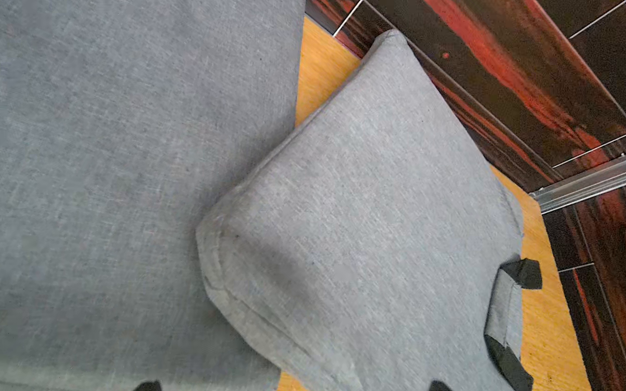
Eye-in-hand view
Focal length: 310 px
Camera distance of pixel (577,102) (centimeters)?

49.6 cm

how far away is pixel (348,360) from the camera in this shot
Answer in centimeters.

17.0 cm

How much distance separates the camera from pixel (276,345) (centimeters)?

15.2 cm

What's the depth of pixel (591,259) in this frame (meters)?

0.571 m

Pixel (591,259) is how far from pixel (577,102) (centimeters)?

25.3 cm

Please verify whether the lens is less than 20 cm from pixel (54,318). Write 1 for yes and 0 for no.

1

